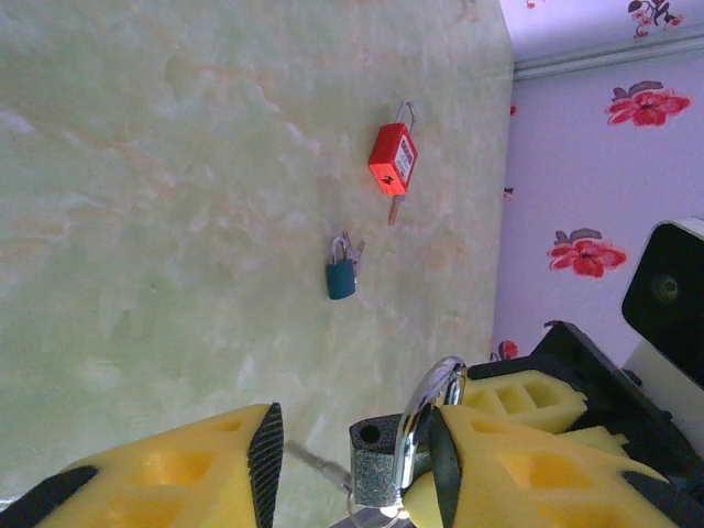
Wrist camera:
Plotting raw top-origin pixel (x, y) centers on a standard y-up chart, which point sits nearer the chart's bottom, the silvery key at x=314, y=462 or the red padlock at x=393, y=160? -> the red padlock
If a scanner read this picture from top to bottom, which of the silvery key at x=314, y=462 or the red padlock at x=393, y=160 would get scanned last? -> the silvery key
